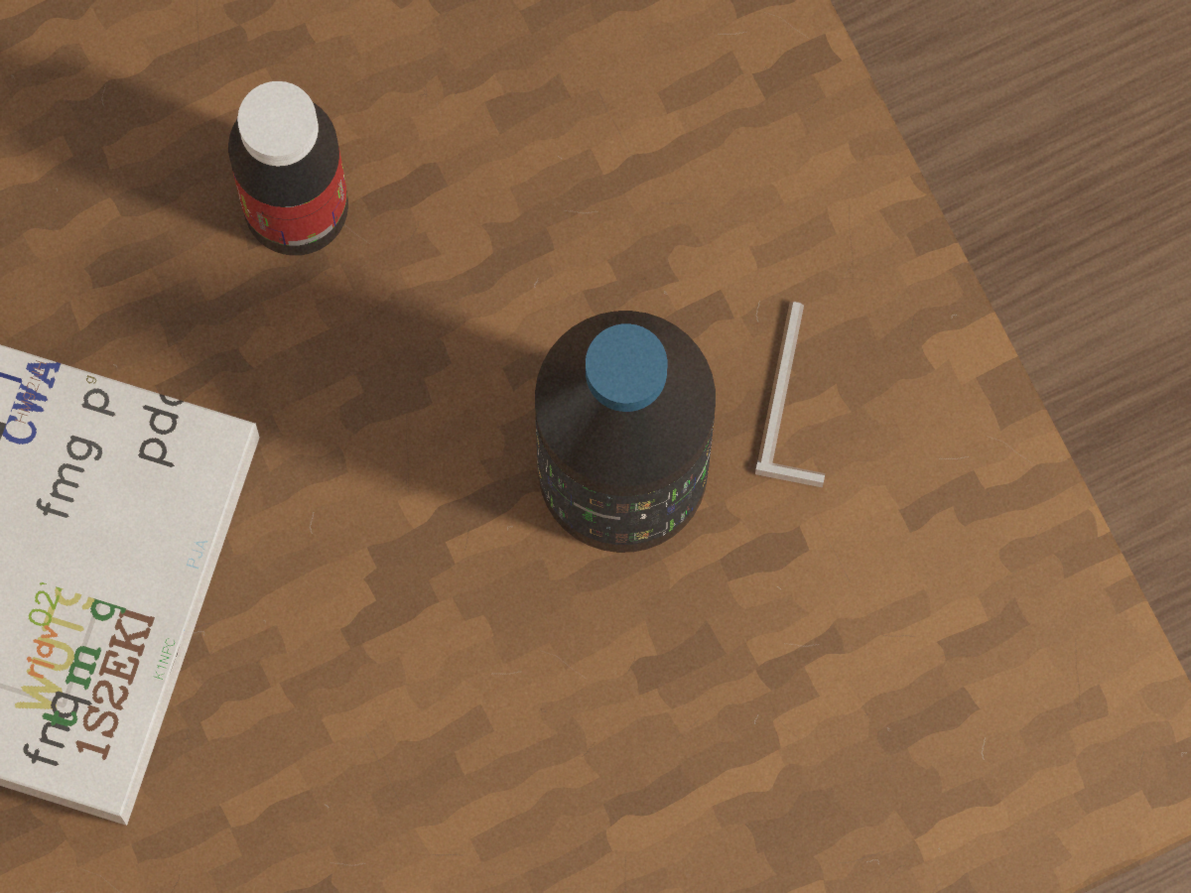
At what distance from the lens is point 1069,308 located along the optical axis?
2.837 meters

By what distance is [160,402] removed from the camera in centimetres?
182.2

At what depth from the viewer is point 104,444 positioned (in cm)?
181.8

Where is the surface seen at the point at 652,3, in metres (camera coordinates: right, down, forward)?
(0.023, -0.182, 1.888)

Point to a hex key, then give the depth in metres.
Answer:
(778,407), 1.843 metres

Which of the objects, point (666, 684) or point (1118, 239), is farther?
point (1118, 239)

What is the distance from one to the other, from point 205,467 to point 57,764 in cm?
13.1

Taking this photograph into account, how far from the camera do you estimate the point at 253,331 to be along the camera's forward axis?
6.086ft

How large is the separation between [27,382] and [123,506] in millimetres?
64

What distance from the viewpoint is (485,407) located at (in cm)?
184.8

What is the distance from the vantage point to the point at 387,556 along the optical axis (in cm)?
183.4

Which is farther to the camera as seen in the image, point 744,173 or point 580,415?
point 744,173

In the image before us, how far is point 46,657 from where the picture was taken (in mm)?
1798

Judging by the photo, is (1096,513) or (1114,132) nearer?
(1096,513)

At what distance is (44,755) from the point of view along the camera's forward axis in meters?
1.789

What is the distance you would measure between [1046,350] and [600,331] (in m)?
1.151

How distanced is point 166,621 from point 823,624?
0.855ft

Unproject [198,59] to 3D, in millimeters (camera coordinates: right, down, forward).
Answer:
(-163, -159, 1882)
